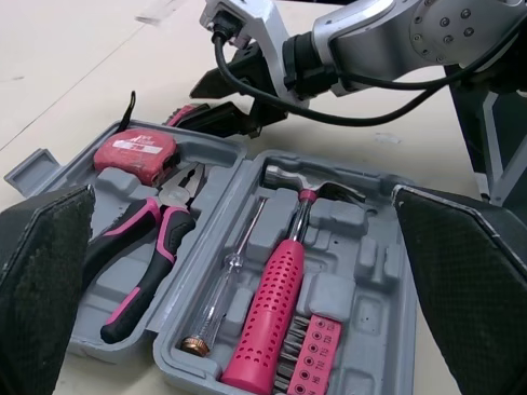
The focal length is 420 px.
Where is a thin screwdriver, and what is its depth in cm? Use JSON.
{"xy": [226, 284], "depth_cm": 23.8}
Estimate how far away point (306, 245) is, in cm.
27.2
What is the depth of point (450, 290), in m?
0.075
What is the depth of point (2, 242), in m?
0.065
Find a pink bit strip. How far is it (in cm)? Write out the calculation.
Location: (305, 350)
Edge pixels: (299, 354), (333, 363)
Span in pixels = √((333 − 299)² + (363 − 354)²) = 35 px
Actual span ≈ 1.6 cm
Depth = focal length × actual span ÷ span in pixels = 420 × 1.6 ÷ 35 = 19.2 cm
